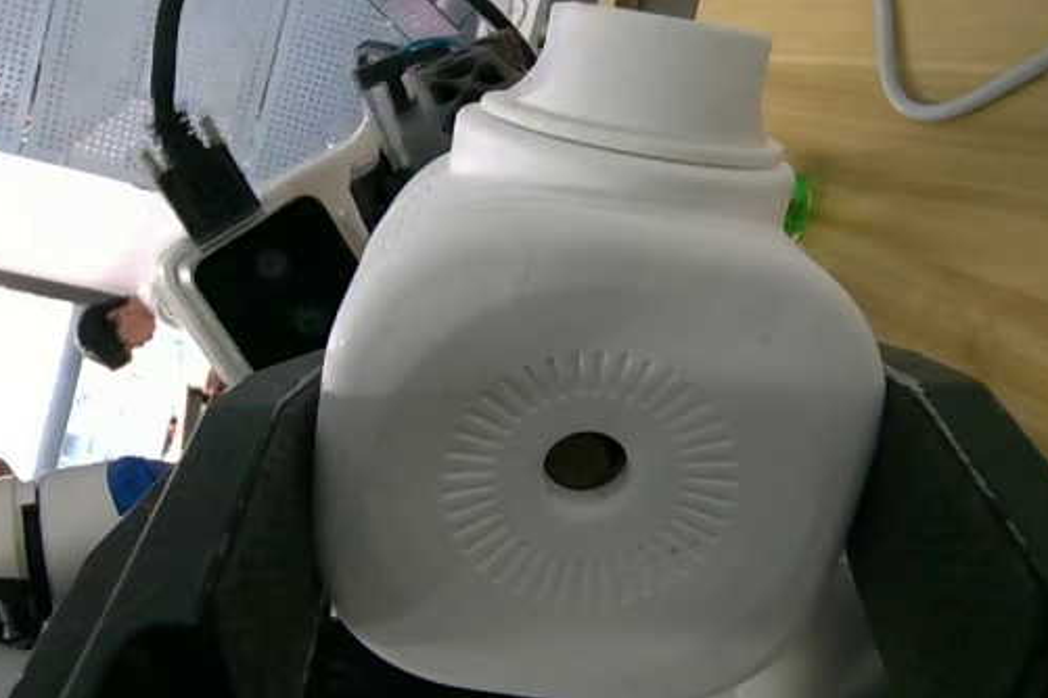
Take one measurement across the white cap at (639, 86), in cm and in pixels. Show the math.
Real size ≈ 1.3 cm
Opposite edges: (628, 152), (652, 14)
Size in the image = √((652 - 628)² + (152 - 14)²) = 140 px
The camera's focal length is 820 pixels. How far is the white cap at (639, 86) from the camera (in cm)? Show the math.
Distance = focal length · real size / size in the image = 820 · 1.3 / 140 = 7.6 cm
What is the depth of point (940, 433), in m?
0.075
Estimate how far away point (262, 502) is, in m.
0.072
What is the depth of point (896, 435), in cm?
8.3
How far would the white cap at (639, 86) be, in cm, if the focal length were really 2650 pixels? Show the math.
Distance = focal length · real size / size in the image = 2650 · 1.3 / 140 = 24.6 cm
